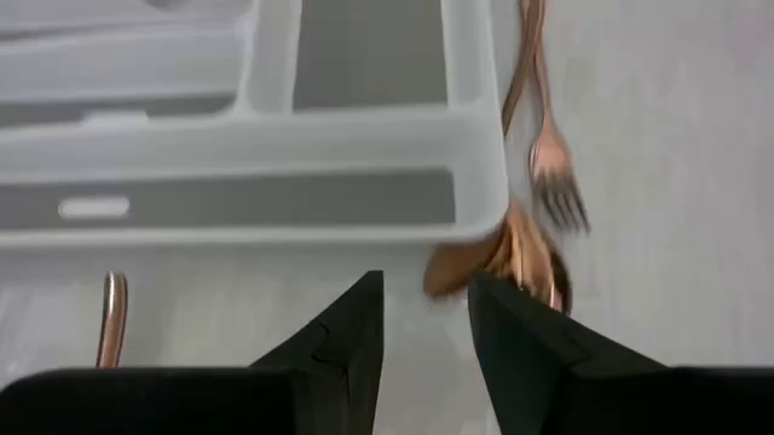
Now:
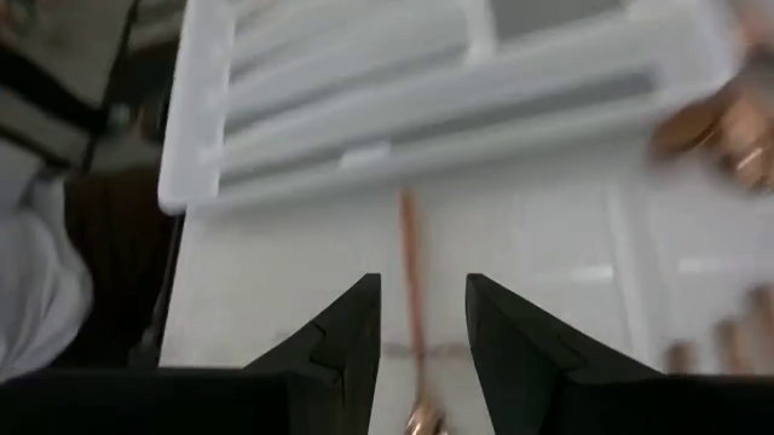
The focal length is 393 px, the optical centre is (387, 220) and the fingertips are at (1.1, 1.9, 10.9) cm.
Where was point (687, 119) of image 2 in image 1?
[456, 257]
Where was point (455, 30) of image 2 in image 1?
[228, 76]
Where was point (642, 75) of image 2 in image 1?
[442, 175]
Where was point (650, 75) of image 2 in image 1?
[448, 178]
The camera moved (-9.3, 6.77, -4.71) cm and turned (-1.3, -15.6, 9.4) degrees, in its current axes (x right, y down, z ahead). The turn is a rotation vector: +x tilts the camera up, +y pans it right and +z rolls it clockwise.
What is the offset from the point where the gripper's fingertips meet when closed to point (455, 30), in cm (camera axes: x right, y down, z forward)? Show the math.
In image 1: (228, 76)
Lens distortion: small
Without the rotation = (228, 76) rotated by (1.3, 15.6, -9.4) degrees = (321, 95)
Parallax in x = 321 - 455 = -134 px
Pixels from centre = 321 - 387 = -66 px
Depth = (focal length * move right - pixels from centre * move ahead) / parallax = (393 * (-9.3) - (-66) * (-4.71)) / (-134) = (-3654.9 - 310.86) / (-134) = -3965.76 / (-134) = 29.6 cm
Right of the camera = (x - centre x) * depth / focal length = (455 - 387) * 29.6 / 393 = 5.1 cm
Down from the camera = (y - centre y) * depth / focal length = (30 - 220) * 29.6 / 393 = -14.3 cm
From the fingertips = (right, down, depth) - fingertips = (5.1, -14.3, 29.6) - (1.1, 1.9, 10.9) = (4.0, -16.2, 18.7) cm
If I closed now, would that point be between the fingertips? no
